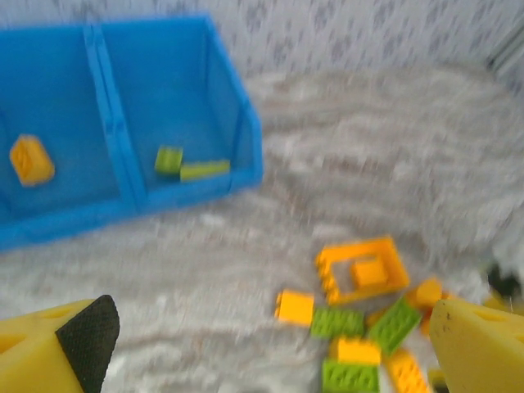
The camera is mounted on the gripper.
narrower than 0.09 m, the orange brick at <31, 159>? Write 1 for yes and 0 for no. 1
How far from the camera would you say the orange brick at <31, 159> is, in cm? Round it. The camera is 38 cm from the orange brick at <31, 159>.
